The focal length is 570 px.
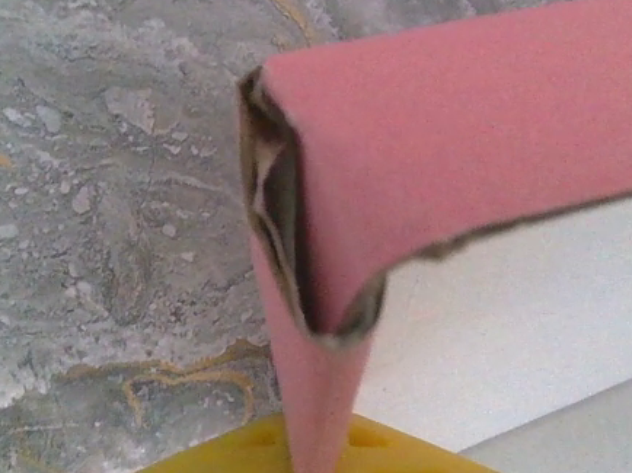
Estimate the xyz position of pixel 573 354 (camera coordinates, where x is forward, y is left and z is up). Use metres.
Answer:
(0.156, -0.069, -0.032)

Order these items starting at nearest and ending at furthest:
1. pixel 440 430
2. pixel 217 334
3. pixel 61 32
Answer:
pixel 61 32 → pixel 217 334 → pixel 440 430

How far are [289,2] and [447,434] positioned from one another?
113 millimetres

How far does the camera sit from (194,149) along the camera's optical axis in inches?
4.66

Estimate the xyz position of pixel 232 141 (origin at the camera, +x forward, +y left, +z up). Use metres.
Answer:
(0.120, 0.018, 0.020)

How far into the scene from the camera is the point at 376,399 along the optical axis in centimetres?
13.9

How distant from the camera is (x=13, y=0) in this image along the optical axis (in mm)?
103

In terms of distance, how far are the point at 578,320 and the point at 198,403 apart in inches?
3.94

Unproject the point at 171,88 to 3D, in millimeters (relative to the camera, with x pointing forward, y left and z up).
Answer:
(114, 29, 30)

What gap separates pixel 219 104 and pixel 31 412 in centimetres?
7.6

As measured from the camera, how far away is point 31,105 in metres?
0.107

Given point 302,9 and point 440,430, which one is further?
point 440,430

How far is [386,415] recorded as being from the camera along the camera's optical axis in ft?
0.467

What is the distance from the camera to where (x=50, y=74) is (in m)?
0.107

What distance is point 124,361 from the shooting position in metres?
0.123

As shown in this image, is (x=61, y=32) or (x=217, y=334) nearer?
(x=61, y=32)

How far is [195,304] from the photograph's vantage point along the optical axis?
125 mm

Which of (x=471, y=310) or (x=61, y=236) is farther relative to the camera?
(x=471, y=310)

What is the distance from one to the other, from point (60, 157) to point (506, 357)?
116mm

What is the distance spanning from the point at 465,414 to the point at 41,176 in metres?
0.117

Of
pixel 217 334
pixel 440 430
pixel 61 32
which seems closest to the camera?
pixel 61 32

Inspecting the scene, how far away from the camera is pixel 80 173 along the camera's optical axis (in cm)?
11.3
